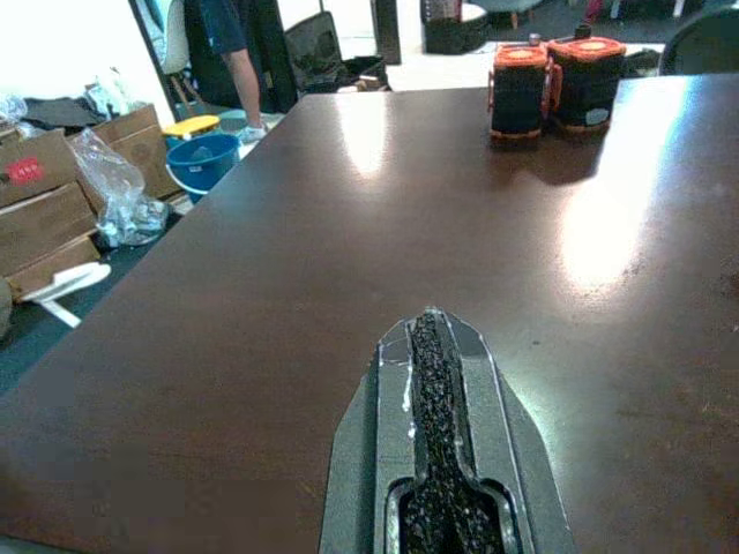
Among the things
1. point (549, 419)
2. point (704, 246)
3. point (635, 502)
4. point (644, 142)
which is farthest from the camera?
point (644, 142)

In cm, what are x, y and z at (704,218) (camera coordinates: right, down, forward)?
(26.0, -4.6, 36.3)

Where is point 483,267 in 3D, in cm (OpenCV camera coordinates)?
(8.3, -0.8, 34.8)

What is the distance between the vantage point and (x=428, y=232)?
1.294 feet

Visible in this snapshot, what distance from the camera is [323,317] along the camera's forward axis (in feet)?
1.055

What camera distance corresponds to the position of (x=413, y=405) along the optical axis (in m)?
0.077

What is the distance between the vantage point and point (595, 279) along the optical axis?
0.320m

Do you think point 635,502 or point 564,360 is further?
point 564,360

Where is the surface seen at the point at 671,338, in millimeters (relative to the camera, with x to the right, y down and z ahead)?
(175, 35, 272)

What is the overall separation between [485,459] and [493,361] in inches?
0.87

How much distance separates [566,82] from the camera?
1.619 feet

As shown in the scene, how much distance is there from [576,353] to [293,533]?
17.9cm

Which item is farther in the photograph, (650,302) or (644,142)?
(644,142)

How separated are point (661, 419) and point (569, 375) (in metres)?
0.046

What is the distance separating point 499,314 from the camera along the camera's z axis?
1.001 feet

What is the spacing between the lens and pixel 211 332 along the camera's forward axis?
32.2 centimetres

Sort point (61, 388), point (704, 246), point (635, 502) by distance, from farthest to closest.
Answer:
1. point (704, 246)
2. point (61, 388)
3. point (635, 502)

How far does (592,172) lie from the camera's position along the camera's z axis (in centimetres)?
44.3

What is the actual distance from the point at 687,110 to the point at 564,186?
9.15 inches

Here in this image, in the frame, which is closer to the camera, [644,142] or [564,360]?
[564,360]

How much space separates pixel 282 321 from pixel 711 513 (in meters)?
0.248

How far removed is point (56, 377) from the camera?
0.981ft

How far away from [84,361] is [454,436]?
31.4cm
